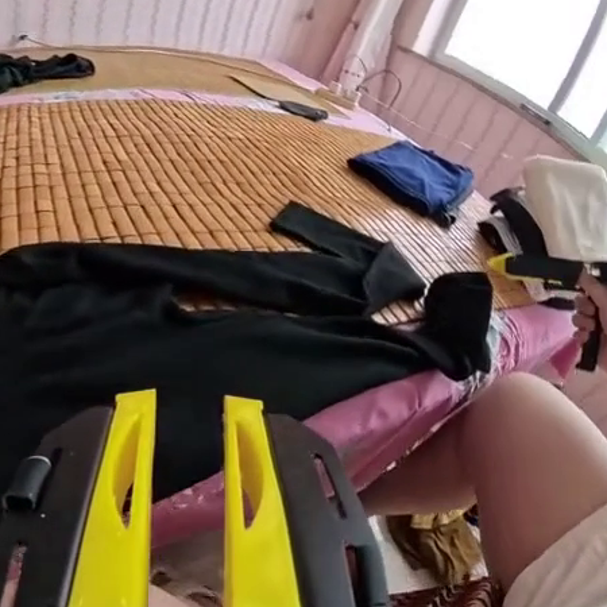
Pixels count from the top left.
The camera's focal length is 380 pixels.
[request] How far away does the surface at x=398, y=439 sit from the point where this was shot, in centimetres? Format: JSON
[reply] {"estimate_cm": 57.8}
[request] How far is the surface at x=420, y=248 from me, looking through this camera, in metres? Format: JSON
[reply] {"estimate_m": 0.863}
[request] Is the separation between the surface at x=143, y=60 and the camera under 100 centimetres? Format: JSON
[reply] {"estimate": false}
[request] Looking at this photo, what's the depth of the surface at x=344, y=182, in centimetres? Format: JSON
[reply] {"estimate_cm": 99.5}
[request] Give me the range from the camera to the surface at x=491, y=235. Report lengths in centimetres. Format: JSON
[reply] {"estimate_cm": 112.9}
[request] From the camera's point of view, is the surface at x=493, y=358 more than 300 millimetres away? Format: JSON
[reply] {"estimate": true}
